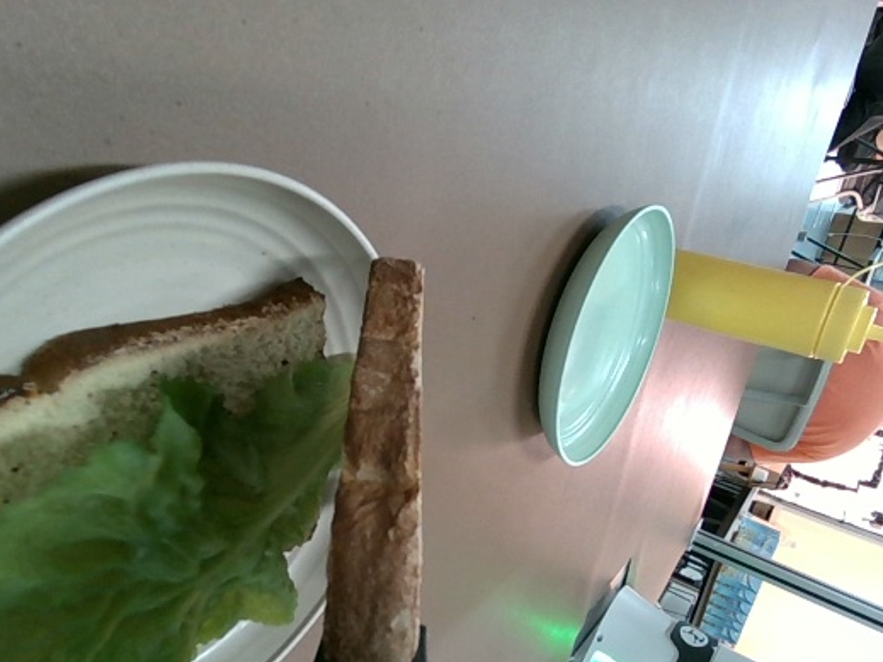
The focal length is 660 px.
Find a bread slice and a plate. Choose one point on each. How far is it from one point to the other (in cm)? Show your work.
Bread slice: pixel (375, 553), depth ≈ 13.0 cm
Plate: pixel (609, 313), depth ≈ 51.0 cm
Offset in the image plane ≈ 19.0 cm
Depth offset = 51.0 - 13.0 = 38.0 cm
Distance = sqrt(offset in the image plane^2 + depth offset^2) = sqrt(19.0^2 + 38.0^2) = 42.5 cm
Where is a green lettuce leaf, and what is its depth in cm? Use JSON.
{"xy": [152, 548], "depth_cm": 18.4}
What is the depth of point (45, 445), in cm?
16.8
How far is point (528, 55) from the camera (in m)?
0.317
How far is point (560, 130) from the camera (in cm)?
36.6
